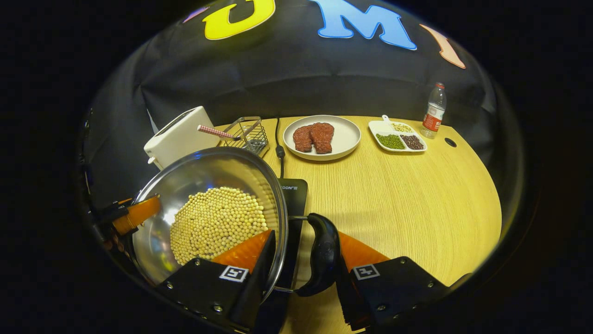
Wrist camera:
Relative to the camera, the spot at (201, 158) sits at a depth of 0.194 m.
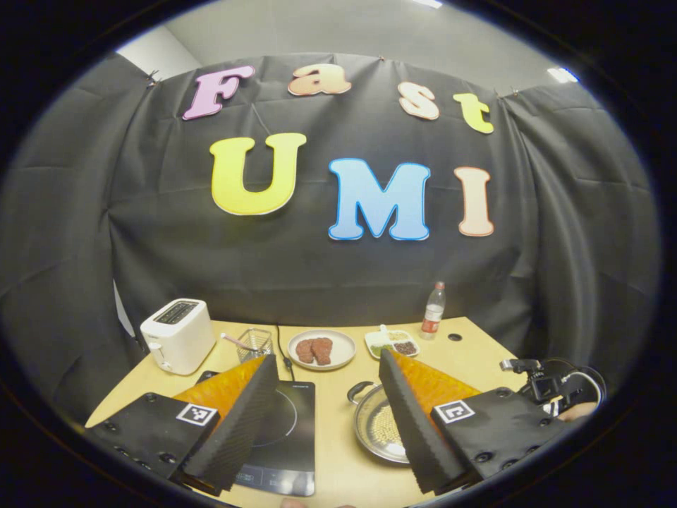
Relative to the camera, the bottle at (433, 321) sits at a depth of 0.693 m.
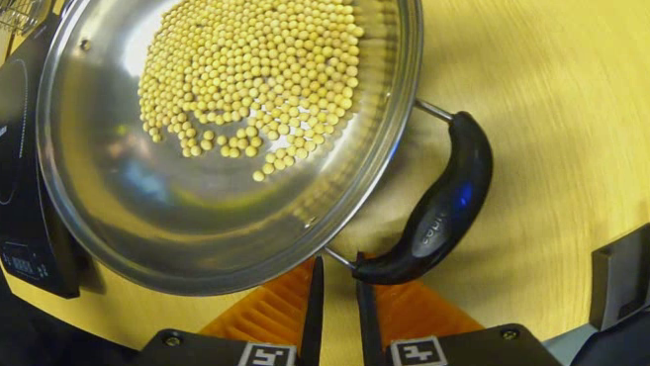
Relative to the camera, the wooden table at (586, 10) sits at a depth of 0.143 m.
